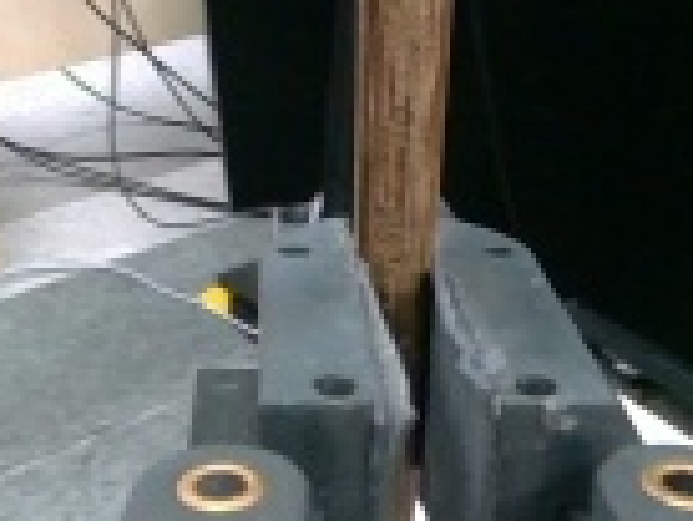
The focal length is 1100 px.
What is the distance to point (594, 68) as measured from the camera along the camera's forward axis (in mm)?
1297

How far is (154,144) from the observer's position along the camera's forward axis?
2173 millimetres

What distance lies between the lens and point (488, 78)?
1454mm

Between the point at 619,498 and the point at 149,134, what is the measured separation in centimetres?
220.0

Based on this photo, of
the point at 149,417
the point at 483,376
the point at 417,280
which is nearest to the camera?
the point at 483,376

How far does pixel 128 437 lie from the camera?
1465mm

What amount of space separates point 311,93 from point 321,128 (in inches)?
2.39

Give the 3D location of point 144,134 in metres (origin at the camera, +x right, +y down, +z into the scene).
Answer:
(-0.413, -0.257, 2.211)

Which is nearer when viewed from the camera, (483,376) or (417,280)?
(483,376)

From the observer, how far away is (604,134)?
130.9cm

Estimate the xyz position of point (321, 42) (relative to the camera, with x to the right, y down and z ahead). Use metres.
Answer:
(-0.038, -0.309, 1.555)

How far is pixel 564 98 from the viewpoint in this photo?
135.3 centimetres

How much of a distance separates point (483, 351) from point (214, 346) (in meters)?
1.580

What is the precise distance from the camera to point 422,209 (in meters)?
0.101

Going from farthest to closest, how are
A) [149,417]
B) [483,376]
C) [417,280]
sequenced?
[149,417], [417,280], [483,376]

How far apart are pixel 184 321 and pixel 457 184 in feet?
1.545

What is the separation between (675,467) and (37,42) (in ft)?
5.436

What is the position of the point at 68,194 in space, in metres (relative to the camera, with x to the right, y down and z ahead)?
(-0.510, -0.121, 1.984)

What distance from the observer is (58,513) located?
1.339m

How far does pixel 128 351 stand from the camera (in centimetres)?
161.6

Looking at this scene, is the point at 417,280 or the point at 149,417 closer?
the point at 417,280

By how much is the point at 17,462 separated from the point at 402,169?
4.599ft
